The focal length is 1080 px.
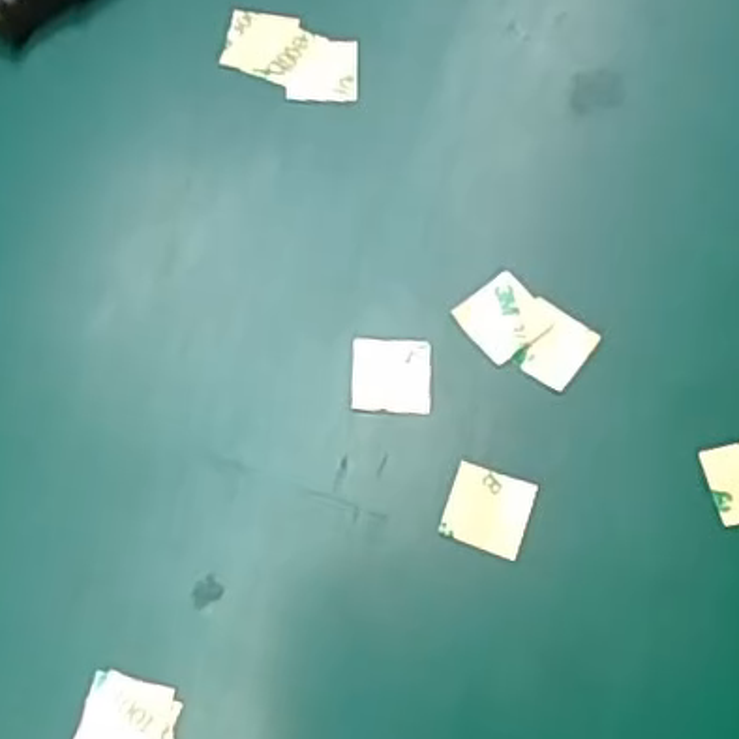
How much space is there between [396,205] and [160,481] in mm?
77

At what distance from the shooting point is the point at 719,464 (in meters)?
0.212

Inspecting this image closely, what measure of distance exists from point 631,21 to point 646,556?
0.122 metres

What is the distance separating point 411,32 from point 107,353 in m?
0.101

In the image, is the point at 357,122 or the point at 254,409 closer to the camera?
the point at 254,409

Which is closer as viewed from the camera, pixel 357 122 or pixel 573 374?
pixel 573 374

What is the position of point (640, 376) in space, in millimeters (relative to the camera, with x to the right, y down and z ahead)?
(54, 1, 218)

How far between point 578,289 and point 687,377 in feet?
0.092

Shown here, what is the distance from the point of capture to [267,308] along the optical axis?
0.222 meters

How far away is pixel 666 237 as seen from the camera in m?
0.231

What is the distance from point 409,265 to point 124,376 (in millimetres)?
63

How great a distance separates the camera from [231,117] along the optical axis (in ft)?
0.789

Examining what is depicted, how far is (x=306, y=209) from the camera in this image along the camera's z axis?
23.1cm

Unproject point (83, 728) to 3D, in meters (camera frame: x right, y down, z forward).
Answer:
(-0.051, 0.065, 0.190)

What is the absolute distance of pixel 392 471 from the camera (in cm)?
21.0

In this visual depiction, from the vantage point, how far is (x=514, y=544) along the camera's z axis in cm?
20.5

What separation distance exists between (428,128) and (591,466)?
82mm

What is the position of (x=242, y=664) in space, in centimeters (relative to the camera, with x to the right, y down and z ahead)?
(-2.3, 5.5, 19.7)

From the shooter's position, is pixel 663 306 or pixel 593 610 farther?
pixel 663 306

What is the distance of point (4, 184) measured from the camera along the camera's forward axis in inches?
9.14

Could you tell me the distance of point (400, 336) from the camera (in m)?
0.220
